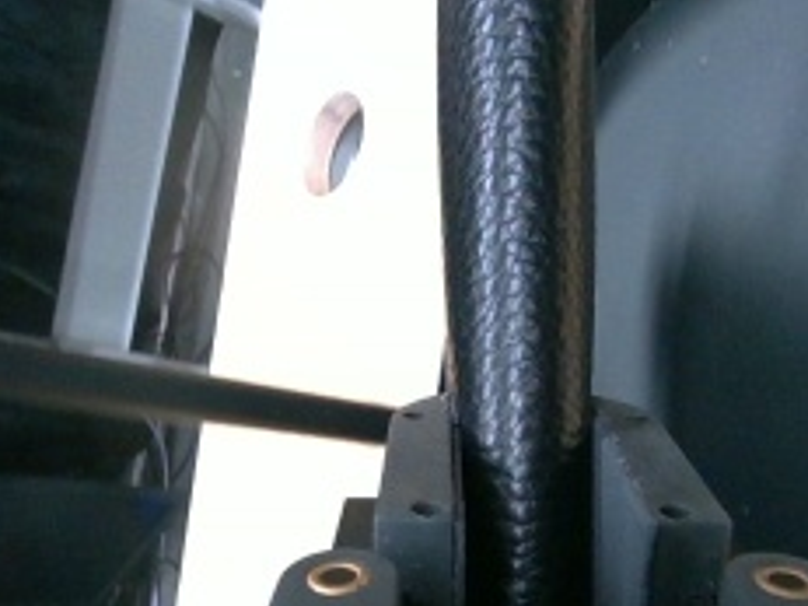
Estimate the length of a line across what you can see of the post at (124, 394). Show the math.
Real size ≈ 1.2 cm
Opposite edges: (121, 414), (130, 359)
Apparent size = √((130 − 121)² + (414 − 359)²) = 56 px
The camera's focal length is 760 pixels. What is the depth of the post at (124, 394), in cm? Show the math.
Distance = focal length × real size ÷ apparent size = 760 × 1.2 ÷ 56 = 16.3 cm
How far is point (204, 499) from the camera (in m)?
0.40
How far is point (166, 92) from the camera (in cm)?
137.0
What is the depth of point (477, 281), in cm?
9.3
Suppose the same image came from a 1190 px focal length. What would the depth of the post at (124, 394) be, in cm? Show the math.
Distance = focal length × real size ÷ apparent size = 1190 × 1.2 ÷ 56 = 25.5 cm
